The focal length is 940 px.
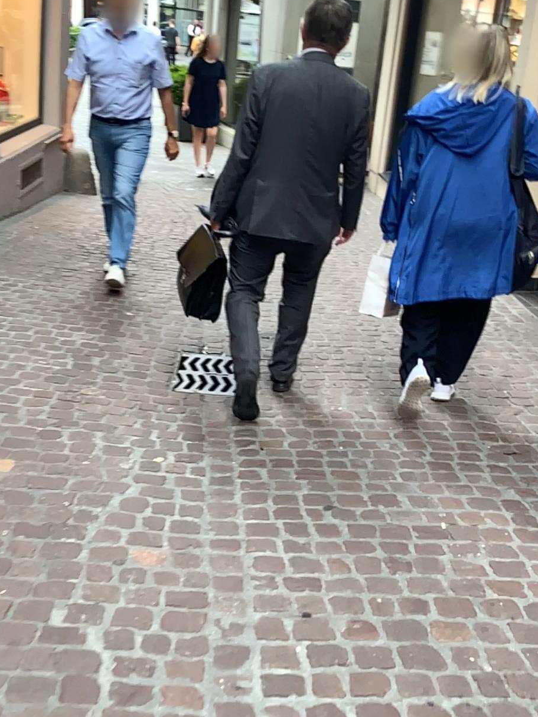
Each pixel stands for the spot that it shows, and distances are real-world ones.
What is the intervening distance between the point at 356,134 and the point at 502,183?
23.9 inches

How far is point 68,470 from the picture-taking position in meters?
3.15

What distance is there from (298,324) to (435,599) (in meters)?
1.67

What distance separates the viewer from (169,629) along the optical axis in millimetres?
2338

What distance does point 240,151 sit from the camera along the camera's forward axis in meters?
3.65

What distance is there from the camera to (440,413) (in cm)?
400

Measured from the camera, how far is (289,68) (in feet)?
11.7

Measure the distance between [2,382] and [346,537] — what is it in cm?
171

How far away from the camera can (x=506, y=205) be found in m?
3.68

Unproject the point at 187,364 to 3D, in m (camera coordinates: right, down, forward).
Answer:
(-0.36, 0.03, 4.19)

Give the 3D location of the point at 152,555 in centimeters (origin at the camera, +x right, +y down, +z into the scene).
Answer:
(-33, 56, 269)

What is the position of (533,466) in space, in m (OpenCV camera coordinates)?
(1.00, 0.41, 3.51)

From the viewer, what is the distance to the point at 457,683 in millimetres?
2206

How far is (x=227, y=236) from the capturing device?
12.3 feet

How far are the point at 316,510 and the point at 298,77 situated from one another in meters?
1.63

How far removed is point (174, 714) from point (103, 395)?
2.00 m

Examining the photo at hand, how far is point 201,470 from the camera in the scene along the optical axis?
10.8 ft
